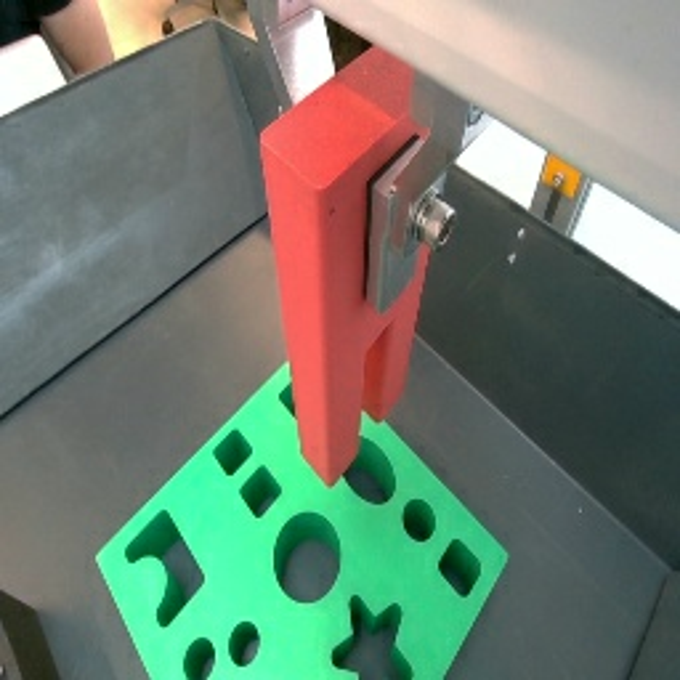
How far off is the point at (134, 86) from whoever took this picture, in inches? 19.6 in
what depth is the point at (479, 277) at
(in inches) 15.9 in
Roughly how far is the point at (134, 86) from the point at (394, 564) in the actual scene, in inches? 19.5 in
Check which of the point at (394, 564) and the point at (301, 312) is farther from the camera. the point at (394, 564)
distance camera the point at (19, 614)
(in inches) 12.5 in
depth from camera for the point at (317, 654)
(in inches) 11.3 in
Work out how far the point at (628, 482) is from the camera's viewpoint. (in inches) 14.2 in
